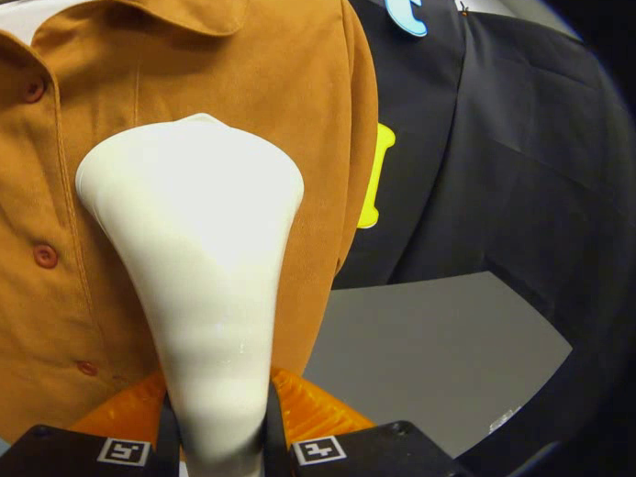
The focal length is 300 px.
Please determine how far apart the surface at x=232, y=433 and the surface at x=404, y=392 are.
roughly 8.8 inches
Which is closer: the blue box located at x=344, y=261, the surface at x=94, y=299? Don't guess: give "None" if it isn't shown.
None
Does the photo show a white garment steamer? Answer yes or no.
Yes.
